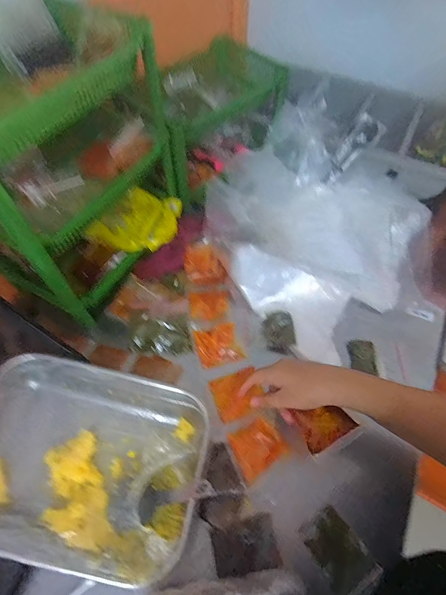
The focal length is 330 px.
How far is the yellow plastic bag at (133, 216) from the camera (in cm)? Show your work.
Edges: (85, 231), (177, 231)
Actual span ≈ 16.9 cm
Span in the image = 177 - 85 = 92 px
Distance from the camera = focal length · actual span / span in the image = 330 · 16.9 / 92 = 60.6 cm
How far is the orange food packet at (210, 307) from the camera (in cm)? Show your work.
Edges: (188, 305), (227, 305)
Actual span ≈ 6.9 cm
Span in the image = 227 - 188 = 39 px
Distance from the camera = focal length · actual span / span in the image = 330 · 6.9 / 39 = 58.4 cm
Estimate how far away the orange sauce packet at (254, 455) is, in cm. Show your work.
Edges: (236, 464), (278, 432)
Actual span ≈ 7.3 cm
Span in the image = √((278 - 236)² + (464 - 432)²) = 53 px
Distance from the camera = focal length · actual span / span in the image = 330 · 7.3 / 53 = 45.5 cm
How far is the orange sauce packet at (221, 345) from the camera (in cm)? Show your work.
Edges: (195, 350), (236, 339)
Actual span ≈ 7.1 cm
Span in the image = √((236 - 195)² + (350 - 339)²) = 42 px
Distance from the camera = focal length · actual span / span in the image = 330 · 7.1 / 42 = 55.8 cm
